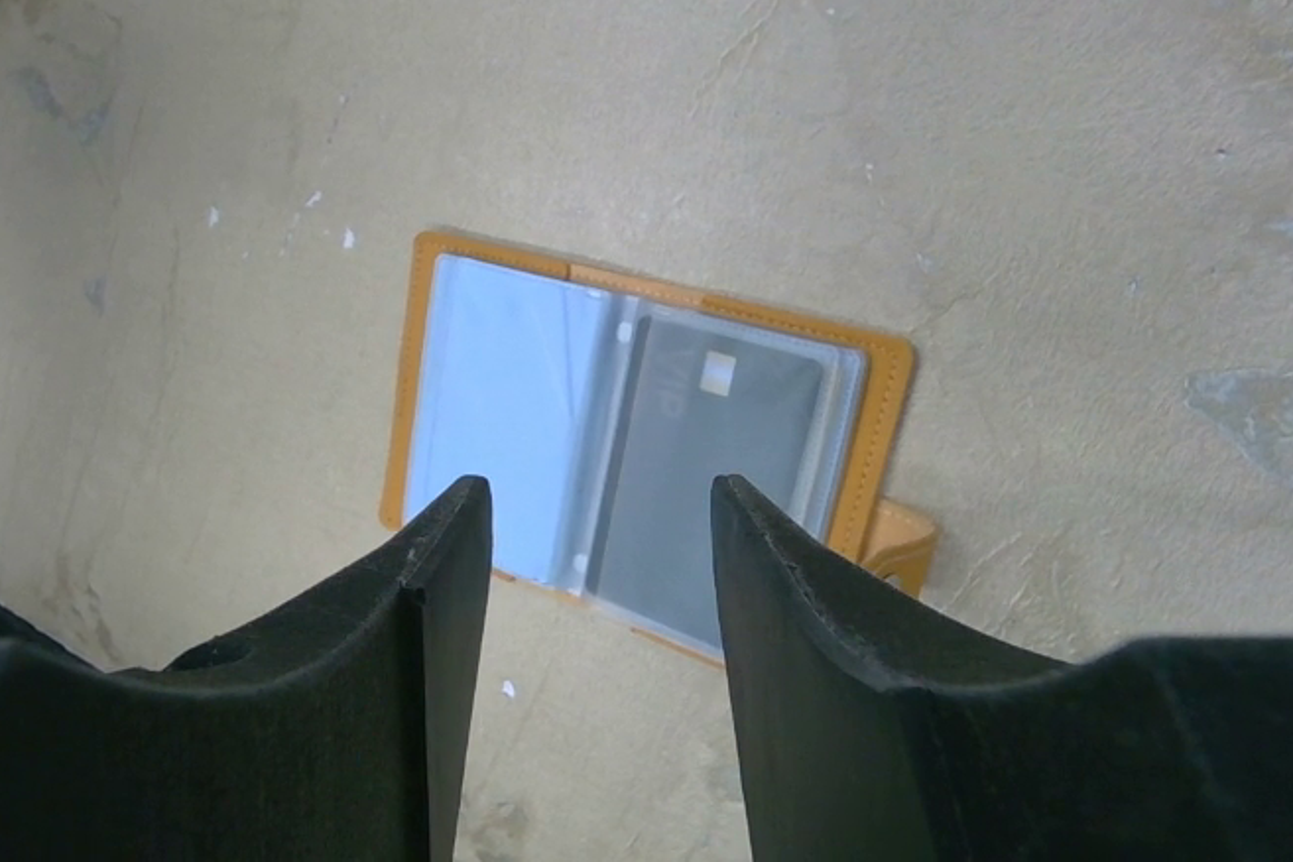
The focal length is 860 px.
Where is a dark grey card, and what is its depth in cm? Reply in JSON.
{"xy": [723, 390], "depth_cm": 23.5}
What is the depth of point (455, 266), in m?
0.267
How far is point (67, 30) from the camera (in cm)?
35.9
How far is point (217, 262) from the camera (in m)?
0.332
